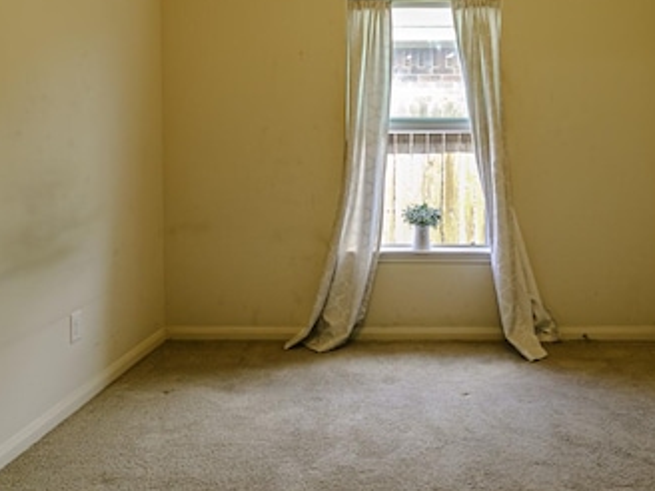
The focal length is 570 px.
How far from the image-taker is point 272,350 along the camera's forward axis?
3.31 metres

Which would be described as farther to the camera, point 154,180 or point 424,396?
point 154,180

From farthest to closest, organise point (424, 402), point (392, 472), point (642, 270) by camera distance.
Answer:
1. point (642, 270)
2. point (424, 402)
3. point (392, 472)

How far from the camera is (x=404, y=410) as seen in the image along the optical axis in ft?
8.18

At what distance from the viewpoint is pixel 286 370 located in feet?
9.88

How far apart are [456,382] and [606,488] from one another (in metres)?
0.97

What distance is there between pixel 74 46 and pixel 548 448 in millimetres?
2486

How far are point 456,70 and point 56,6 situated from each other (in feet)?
6.80

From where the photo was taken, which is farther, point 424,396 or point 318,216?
point 318,216

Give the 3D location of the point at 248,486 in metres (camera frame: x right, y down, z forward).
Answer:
(-0.24, 0.78, 1.99)

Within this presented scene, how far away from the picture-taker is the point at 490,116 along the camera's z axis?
3.07 m

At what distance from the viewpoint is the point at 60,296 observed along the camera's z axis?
2.50 metres

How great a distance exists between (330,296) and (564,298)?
53.6 inches

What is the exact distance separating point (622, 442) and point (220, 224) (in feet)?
7.70

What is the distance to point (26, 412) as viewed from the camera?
2.33 metres

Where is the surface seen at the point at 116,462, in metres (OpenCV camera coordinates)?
(-0.72, 0.75, 2.19)

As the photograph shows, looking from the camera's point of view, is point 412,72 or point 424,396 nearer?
point 424,396

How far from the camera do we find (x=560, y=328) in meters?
3.23

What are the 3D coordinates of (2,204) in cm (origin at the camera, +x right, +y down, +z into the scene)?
(-110, -15, 211)

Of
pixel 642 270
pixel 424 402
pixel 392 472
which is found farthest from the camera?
pixel 642 270

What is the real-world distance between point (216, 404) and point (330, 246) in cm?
108

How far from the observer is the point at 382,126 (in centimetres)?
322

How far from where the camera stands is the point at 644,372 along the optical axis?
2732 mm
